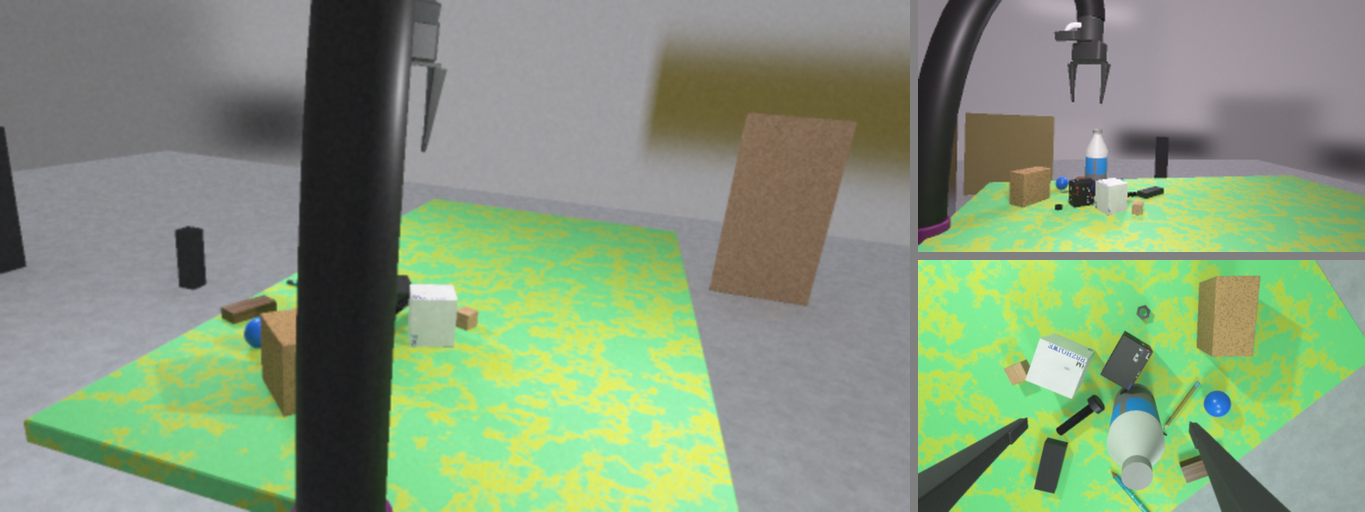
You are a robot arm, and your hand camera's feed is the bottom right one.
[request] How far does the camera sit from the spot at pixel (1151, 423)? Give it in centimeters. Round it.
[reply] 31 centimeters
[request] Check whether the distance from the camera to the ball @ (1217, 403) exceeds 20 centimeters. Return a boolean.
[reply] True
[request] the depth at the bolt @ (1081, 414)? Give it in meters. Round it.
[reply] 0.44 meters
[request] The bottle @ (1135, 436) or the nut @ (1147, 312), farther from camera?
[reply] The nut
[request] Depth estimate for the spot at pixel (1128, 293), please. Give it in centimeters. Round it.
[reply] 42 centimeters
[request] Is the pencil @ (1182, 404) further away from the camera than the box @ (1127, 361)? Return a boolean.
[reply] True
